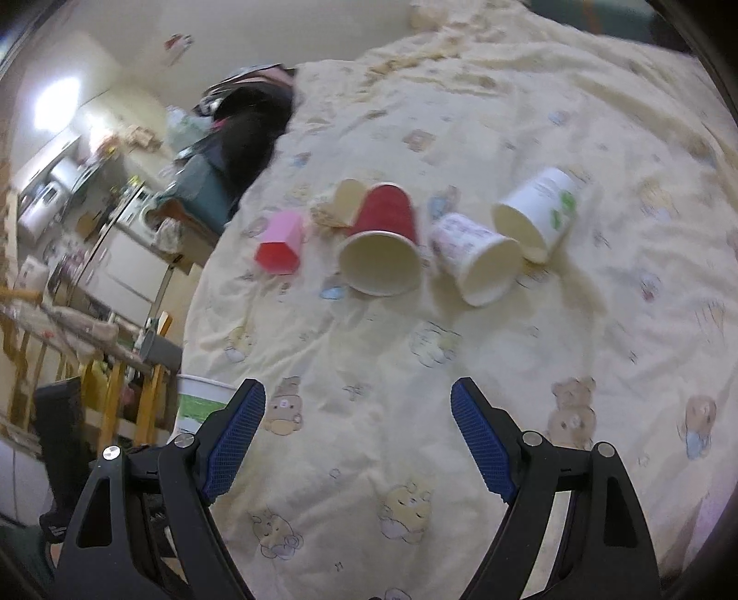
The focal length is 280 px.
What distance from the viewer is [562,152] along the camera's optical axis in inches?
9.89

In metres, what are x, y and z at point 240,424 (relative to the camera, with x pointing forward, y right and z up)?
(0.089, -0.042, -0.042)

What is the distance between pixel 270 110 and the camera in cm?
89.3

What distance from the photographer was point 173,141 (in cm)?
88.1

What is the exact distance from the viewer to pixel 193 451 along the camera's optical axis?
0.067 metres

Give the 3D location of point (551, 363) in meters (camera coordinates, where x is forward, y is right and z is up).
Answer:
(0.188, 0.158, -0.045)

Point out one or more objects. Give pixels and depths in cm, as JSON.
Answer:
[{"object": "red cup", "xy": [383, 249], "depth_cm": 26.8}, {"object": "pink cup", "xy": [282, 243], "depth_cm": 37.2}, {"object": "yellow bear-print bedspread", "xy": [392, 400], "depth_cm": 24.5}, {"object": "patterned white cup", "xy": [475, 259], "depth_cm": 20.5}, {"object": "small patterned cup", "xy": [342, 203], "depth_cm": 35.1}]

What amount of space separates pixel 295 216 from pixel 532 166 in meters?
0.356

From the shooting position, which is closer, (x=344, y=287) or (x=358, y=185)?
(x=344, y=287)

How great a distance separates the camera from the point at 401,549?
0.531ft

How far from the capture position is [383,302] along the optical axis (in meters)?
0.305

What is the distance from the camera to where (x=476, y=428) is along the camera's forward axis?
0.089 metres

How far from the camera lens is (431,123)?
41.6cm

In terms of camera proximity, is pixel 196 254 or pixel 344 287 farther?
pixel 196 254

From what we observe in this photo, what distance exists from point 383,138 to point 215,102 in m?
0.975

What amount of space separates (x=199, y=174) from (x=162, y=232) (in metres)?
0.382

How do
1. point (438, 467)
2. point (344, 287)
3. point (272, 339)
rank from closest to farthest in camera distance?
point (438, 467), point (344, 287), point (272, 339)

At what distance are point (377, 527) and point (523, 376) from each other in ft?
0.564
